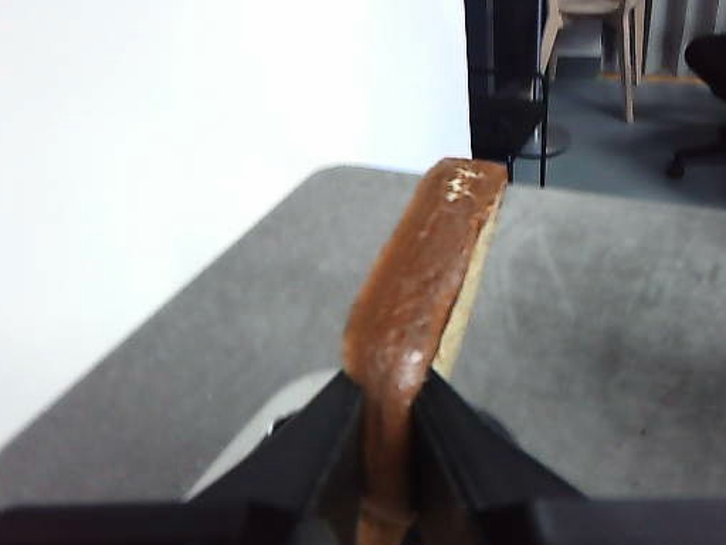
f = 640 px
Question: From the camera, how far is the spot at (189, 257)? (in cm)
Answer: 78.9 cm.

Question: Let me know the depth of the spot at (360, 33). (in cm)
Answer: 104.0 cm.

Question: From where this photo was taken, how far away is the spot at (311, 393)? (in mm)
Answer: 366 mm.

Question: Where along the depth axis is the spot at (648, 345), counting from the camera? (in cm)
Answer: 61.3 cm.

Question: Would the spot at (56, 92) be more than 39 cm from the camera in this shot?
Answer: Yep.

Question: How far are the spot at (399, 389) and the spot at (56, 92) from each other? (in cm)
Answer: 59.1 cm.

